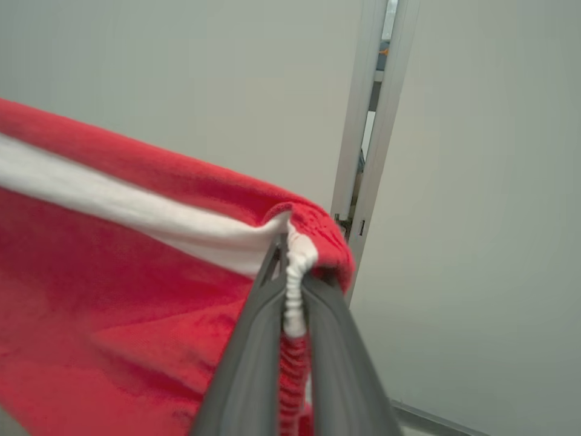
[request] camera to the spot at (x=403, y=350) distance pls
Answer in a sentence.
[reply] The depth of the spot at (x=403, y=350) is 64 cm.
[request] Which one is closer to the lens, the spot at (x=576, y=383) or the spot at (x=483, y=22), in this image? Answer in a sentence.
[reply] Out of the spot at (x=576, y=383) and the spot at (x=483, y=22), closest to the camera is the spot at (x=483, y=22).
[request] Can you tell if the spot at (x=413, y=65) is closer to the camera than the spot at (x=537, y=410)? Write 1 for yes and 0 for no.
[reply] 1
